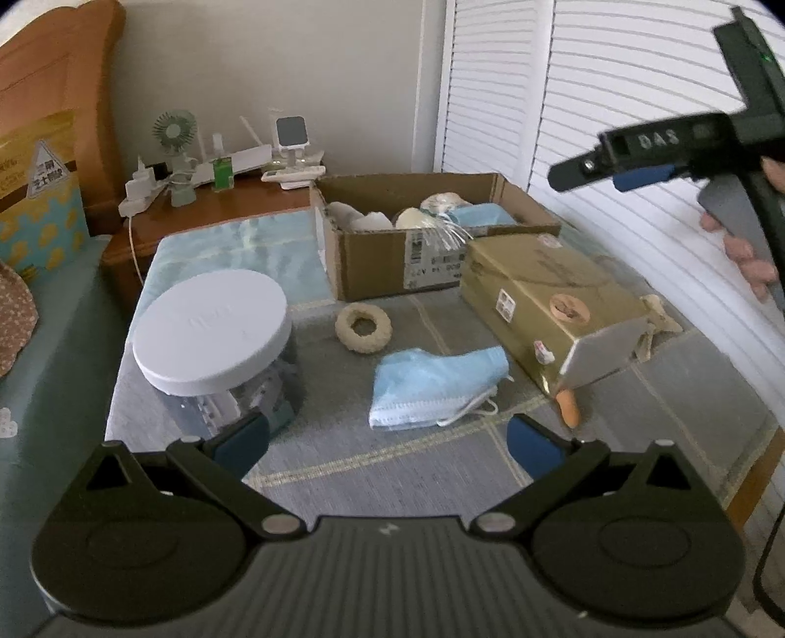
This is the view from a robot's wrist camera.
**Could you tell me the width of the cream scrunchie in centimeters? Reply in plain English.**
The cream scrunchie: about 4.2 cm.

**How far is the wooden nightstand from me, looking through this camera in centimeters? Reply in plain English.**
It's 65.8 cm away.

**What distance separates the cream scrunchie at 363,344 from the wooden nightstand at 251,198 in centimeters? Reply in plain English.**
About 54.2 cm apart.

